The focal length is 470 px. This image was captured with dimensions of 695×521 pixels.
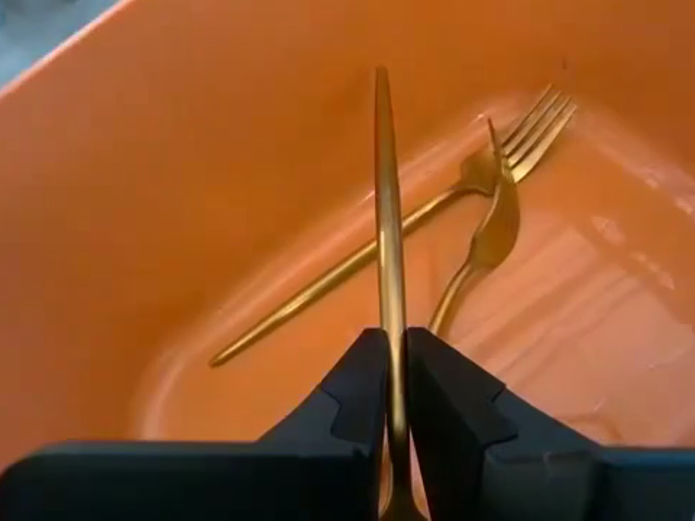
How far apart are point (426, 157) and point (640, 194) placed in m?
0.087

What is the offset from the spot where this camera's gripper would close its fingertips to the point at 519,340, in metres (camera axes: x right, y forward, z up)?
(0.052, 0.061, -0.009)

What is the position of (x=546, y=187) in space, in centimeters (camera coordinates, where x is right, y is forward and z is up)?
(8.2, 19.2, 3.0)

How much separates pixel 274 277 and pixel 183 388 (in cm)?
6.2

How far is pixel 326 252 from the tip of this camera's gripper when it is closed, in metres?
0.101

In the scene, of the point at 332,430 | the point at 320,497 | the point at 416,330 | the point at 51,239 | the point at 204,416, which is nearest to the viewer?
the point at 320,497

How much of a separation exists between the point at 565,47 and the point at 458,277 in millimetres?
101

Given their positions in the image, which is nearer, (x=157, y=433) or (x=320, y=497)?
(x=320, y=497)

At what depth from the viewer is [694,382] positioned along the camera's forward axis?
0.150 m

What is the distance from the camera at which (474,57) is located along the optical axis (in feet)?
0.619

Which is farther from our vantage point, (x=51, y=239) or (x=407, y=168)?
(x=407, y=168)

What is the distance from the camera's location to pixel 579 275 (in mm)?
175

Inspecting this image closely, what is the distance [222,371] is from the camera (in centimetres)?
20.1

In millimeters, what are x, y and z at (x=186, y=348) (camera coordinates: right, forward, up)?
(-70, 204, -38)

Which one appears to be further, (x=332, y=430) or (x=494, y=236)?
(x=494, y=236)

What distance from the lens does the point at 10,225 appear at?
129 millimetres

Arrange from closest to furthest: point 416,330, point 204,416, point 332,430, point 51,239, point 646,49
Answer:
point 332,430, point 416,330, point 51,239, point 646,49, point 204,416

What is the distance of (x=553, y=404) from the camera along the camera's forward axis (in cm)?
15.9

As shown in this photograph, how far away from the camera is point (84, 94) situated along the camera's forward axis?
0.120 m

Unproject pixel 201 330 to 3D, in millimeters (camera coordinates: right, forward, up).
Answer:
(-63, 204, -31)

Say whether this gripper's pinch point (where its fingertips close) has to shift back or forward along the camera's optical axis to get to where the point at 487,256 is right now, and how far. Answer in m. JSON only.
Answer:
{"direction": "forward", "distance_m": 0.077}

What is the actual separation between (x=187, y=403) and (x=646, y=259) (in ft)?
0.623

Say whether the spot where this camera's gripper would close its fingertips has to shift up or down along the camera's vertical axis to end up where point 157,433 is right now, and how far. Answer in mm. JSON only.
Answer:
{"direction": "down", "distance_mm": 53}

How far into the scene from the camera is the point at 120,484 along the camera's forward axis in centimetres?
3.5

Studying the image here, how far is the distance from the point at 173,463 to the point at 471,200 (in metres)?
0.182

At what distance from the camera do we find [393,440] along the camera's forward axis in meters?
0.086

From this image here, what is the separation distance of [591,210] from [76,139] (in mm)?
179
